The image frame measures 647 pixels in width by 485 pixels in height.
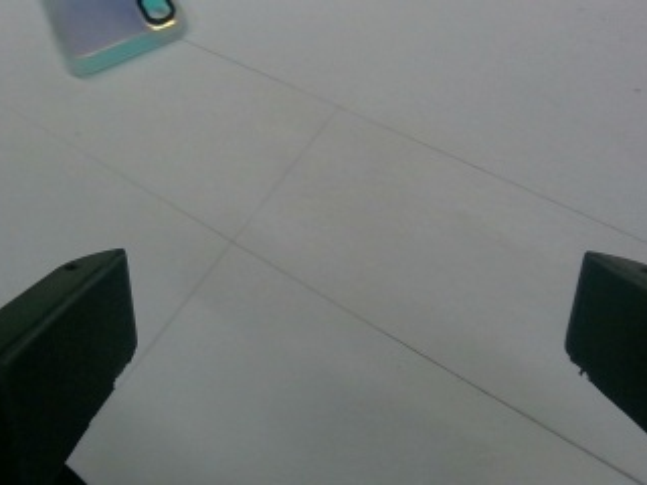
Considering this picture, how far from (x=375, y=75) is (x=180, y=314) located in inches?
6.34

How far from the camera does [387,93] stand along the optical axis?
0.773ft

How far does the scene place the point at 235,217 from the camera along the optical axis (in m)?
0.208

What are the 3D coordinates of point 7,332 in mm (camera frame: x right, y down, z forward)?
(-44, 13, 60)

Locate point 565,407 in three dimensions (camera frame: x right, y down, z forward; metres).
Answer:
(0.091, 0.062, 0.168)

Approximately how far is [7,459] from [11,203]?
8.08 inches

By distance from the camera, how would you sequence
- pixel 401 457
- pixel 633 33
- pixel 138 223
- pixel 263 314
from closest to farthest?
pixel 401 457 → pixel 263 314 → pixel 138 223 → pixel 633 33

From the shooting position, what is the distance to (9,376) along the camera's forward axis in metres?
0.055

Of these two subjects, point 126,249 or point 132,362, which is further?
point 126,249

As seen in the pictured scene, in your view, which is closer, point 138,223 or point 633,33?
point 138,223

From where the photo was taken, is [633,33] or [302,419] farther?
[633,33]

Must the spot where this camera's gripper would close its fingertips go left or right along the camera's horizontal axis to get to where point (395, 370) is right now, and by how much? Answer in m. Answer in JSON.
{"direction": "right", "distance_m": 0.023}

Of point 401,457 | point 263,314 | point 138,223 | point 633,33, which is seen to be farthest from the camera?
point 633,33

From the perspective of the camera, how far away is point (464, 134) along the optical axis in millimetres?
222

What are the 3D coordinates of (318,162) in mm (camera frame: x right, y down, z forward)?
(-3, -40, 219)

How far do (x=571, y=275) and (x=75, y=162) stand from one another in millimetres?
245

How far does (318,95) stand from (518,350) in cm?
15.8

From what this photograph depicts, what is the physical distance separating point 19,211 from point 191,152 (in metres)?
0.091

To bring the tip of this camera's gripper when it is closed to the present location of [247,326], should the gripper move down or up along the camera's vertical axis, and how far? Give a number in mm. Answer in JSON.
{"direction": "down", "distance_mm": 29}

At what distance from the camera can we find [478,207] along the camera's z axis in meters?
0.204

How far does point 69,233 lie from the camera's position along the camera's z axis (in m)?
0.208

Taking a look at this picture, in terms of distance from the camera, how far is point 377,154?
219 millimetres

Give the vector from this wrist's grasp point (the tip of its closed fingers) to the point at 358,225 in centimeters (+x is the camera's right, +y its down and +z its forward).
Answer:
(1.1, -1.4, 9.1)

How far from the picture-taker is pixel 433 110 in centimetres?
22.9

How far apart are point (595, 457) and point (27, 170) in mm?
287

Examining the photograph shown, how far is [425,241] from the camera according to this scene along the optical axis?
0.651 feet

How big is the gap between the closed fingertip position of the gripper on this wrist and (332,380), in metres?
0.079
